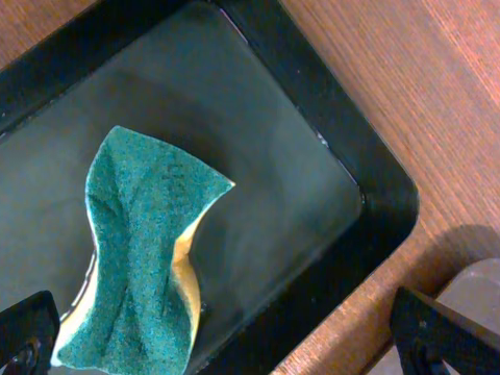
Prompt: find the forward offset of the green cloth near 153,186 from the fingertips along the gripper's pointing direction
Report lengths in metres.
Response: 0.077

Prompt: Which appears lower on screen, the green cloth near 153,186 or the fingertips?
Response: the fingertips

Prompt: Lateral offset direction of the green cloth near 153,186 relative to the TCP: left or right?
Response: left

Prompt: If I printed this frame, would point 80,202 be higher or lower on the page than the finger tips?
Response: higher

